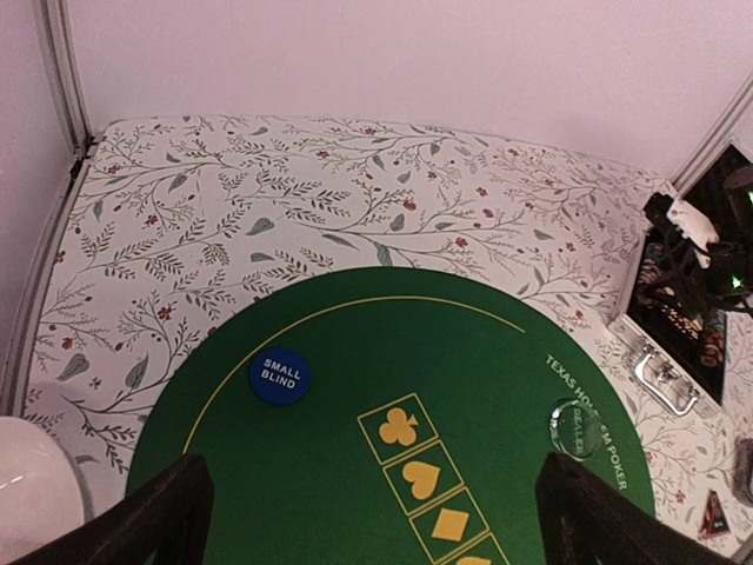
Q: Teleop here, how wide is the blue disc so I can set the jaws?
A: 4.8 cm
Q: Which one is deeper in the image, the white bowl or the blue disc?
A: the blue disc
